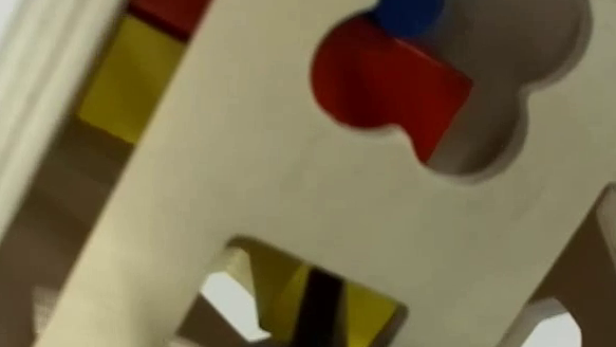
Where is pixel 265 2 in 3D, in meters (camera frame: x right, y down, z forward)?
(-0.006, -0.026, 0.121)

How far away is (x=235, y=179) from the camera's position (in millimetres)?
130

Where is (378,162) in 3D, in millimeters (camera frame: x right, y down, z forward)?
(12, -2, 131)

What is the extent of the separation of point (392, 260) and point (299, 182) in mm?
22

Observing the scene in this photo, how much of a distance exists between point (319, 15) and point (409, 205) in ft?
0.117

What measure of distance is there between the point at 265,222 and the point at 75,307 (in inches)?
1.35

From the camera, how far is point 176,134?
127mm

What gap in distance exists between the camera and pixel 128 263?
133 mm

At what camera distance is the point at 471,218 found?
135 mm

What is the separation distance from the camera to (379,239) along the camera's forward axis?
0.444 ft

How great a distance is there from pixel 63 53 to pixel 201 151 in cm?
2.5

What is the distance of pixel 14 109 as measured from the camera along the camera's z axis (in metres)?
0.118

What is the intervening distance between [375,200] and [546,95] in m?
0.034

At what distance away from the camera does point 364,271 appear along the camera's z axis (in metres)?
0.137

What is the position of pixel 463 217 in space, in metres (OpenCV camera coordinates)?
(0.028, 0.008, 0.135)

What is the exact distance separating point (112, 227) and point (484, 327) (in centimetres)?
6.9

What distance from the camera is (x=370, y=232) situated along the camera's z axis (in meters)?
0.135

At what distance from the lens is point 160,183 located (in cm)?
12.9
